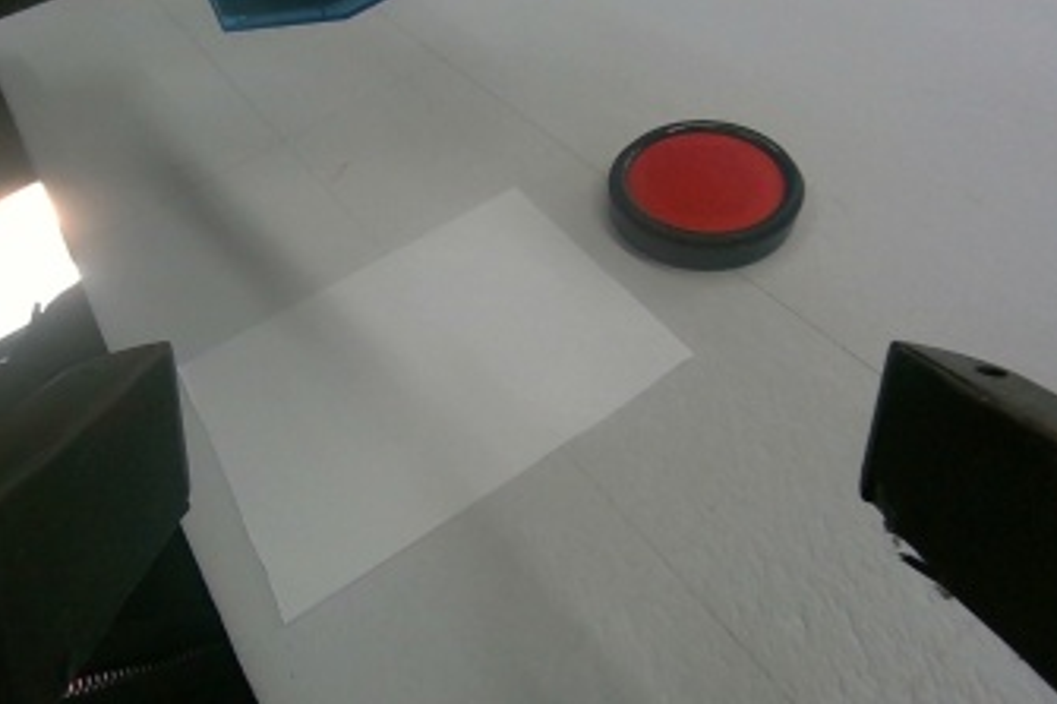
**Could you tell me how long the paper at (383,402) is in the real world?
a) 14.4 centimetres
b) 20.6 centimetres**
a) 14.4 centimetres

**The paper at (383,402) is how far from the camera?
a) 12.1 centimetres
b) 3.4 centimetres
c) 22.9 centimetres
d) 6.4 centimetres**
c) 22.9 centimetres

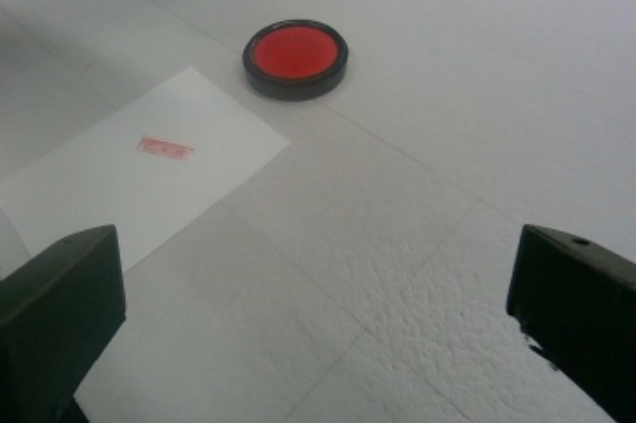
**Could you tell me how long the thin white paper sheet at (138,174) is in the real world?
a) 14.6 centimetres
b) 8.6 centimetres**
a) 14.6 centimetres

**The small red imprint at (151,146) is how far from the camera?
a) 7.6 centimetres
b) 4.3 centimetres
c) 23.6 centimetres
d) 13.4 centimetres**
c) 23.6 centimetres

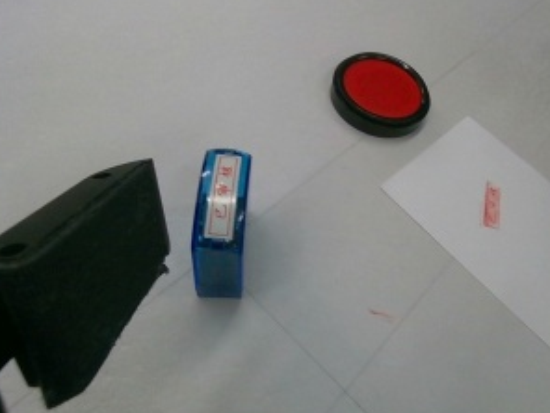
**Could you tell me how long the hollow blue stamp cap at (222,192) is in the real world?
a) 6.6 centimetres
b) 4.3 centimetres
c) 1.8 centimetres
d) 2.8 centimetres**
a) 6.6 centimetres

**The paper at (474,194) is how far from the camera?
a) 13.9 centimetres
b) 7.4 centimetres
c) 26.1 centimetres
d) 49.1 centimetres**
c) 26.1 centimetres

